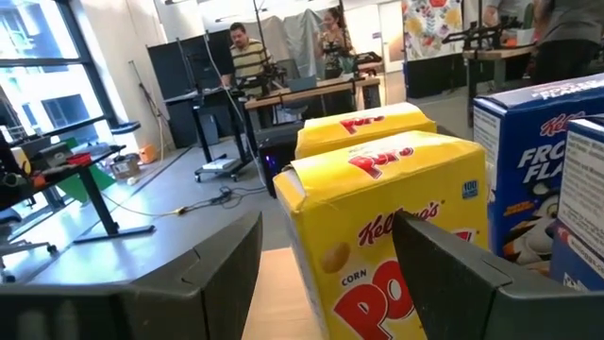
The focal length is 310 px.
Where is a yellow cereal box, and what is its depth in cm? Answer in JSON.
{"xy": [332, 132], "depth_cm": 16.5}
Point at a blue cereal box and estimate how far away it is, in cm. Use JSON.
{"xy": [523, 116], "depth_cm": 15.2}
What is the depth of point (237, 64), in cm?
301.6
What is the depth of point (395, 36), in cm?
469.8
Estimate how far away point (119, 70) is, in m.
4.26
